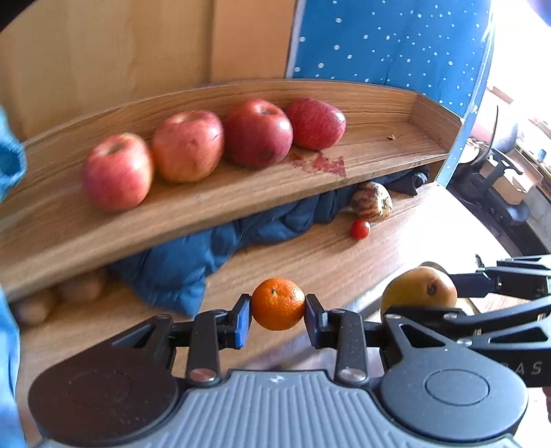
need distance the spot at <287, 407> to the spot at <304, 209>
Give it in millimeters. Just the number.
238

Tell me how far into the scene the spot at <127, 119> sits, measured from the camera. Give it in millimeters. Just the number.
189

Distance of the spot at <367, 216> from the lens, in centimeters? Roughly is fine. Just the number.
29

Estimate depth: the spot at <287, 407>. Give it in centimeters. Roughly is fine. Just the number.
5

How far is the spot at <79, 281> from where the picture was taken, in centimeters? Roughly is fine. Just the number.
17

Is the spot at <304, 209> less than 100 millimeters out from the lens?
nope

